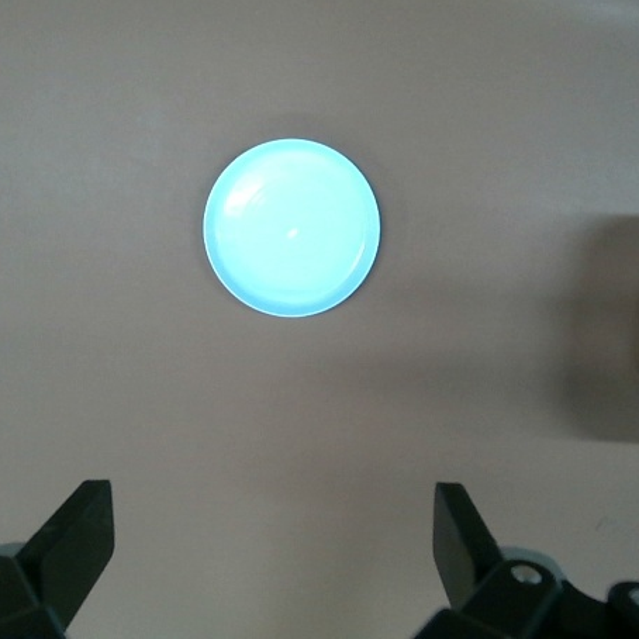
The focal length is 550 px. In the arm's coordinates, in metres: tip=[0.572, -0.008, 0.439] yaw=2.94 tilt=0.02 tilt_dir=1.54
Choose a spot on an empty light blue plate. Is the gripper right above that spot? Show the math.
Empty light blue plate: pixel (290, 225)
Where the gripper would land: (296, 319)
Error right in the image ≈ -0.005 m
Error up in the image ≈ 0.103 m
Image right, in the arm's axes = (cos(yaw), sin(yaw)) = (cos(2.94), sin(2.94)) = (-0.980, 0.200)
Image up, in the arm's axes = (-sin(yaw), cos(yaw)) = (-0.200, -0.980)
Move = error right × image right + error up × image up = -0.005 × (-0.980, 0.200) + 0.103 × (-0.200, -0.980) = (-0.016, -0.102) m
New position = tip + move = (0.572, -0.008) + (-0.016, -0.102) = (0.556, -0.110) m
Length of the move = √((-0.016)² + (-0.102)²) = 0.103 m
Lined up (within 0.02 m)? 0.103 ≥ 0.02, so no
